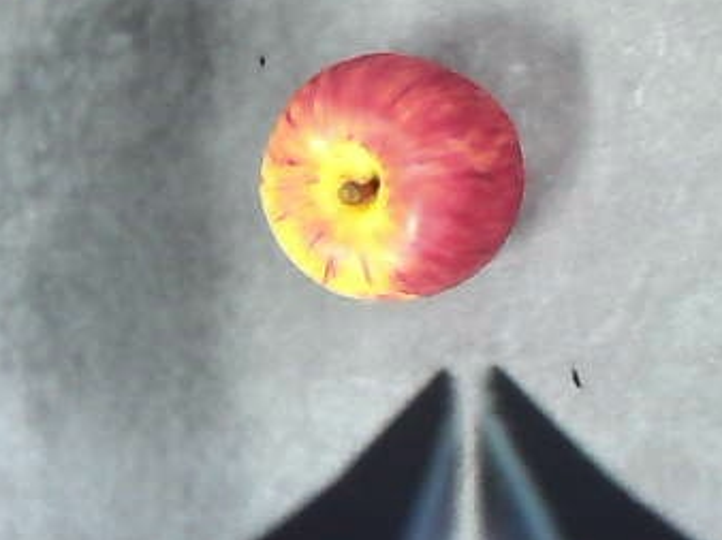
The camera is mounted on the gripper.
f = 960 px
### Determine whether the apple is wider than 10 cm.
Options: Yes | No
No

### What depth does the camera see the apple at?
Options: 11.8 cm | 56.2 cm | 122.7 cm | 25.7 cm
25.7 cm

